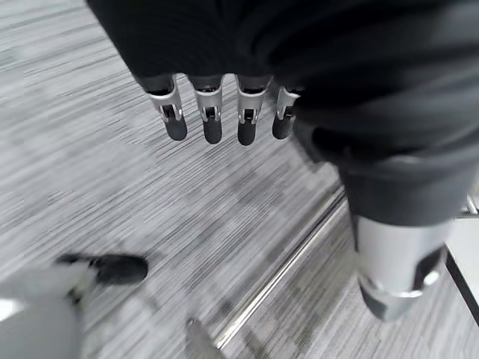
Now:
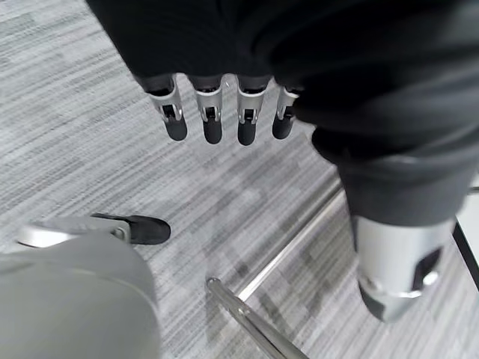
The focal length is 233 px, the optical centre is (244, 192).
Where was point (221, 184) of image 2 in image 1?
[205, 214]
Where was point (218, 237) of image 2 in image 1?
[200, 272]
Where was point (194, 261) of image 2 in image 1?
[174, 299]
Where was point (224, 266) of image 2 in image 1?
[205, 304]
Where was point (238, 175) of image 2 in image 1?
[223, 204]
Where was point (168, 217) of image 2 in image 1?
[146, 253]
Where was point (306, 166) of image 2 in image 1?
[292, 193]
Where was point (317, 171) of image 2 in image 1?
[303, 198]
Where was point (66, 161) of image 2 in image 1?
[38, 197]
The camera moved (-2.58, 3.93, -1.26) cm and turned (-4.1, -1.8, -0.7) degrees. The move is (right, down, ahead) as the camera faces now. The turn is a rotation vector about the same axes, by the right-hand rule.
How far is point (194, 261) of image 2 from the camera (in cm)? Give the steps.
Match in image 1: (174, 299)
Lens distortion: small
With the camera's turn undone = (174, 299) rotated by (4.1, 1.8, 0.7) degrees = (183, 278)
Disparity in y = 278 - 261 = 17 px
Pixels from centre = 278 - 192 = 86 px
Depth = (focal length * move down - pixels from centre * move ahead) / disparity = (233 * 3.93 - 86 * (-1.26)) / 17 = (915.69 - (-108.36)) / 17 = 1024.05 / 17 = 60.2 cm
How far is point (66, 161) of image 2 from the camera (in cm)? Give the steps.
Match in image 1: (38, 197)
Lens distortion: small
With the camera's turn undone = (38, 197) rotated by (4.1, 1.8, 0.7) degrees = (50, 178)
Disparity in y = 178 - 161 = 17 px
Pixels from centre = 178 - 192 = -14 px
Depth = (focal length * move down - pixels from centre * move ahead) / disparity = (233 * 3.93 - (-14) * (-1.26)) / 17 = (915.69 - 17.64) / 17 = 898.05 / 17 = 52.8 cm
